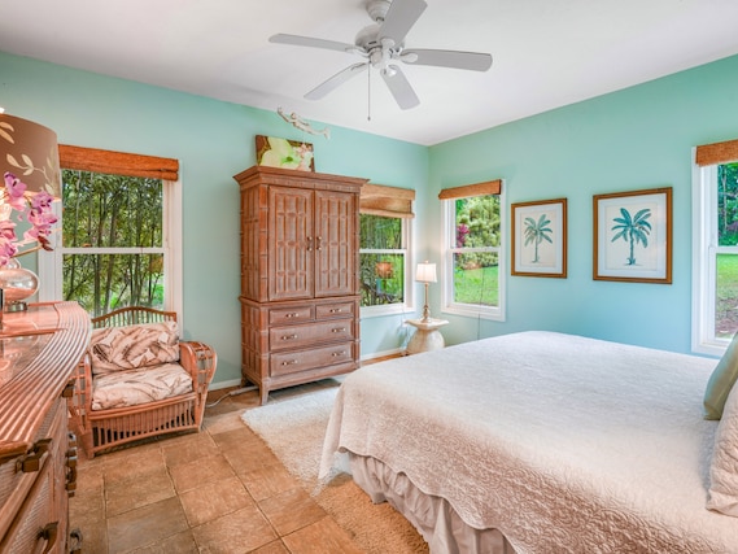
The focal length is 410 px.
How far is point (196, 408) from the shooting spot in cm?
298

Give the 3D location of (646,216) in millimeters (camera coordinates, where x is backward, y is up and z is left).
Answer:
(-3211, 492, -2244)

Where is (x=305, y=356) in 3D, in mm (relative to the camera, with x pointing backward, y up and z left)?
(-3708, -711, 566)

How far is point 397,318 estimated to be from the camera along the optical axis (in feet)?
16.7

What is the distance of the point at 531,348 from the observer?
275 centimetres

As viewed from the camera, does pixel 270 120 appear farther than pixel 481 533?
Yes

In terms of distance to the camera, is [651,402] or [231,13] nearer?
[651,402]

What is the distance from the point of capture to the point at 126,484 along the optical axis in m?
2.36

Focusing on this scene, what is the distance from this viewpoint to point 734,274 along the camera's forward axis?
2868 mm

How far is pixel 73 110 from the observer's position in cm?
318

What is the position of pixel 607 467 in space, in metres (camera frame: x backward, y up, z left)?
(-1.21, -0.58, -0.72)

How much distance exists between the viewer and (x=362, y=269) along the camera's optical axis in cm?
486

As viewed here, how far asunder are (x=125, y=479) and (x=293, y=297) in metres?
1.73

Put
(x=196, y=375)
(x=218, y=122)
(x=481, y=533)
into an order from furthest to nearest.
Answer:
1. (x=218, y=122)
2. (x=196, y=375)
3. (x=481, y=533)

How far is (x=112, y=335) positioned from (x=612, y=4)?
389 cm

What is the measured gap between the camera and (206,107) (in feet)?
12.2

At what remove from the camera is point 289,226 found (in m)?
3.60

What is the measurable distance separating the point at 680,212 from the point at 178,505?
12.7ft

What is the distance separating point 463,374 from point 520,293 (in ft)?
7.55

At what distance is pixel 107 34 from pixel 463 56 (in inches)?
88.3

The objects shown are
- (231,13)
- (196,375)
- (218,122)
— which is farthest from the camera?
(218,122)

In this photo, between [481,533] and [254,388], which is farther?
[254,388]

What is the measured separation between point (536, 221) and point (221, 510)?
11.6 ft
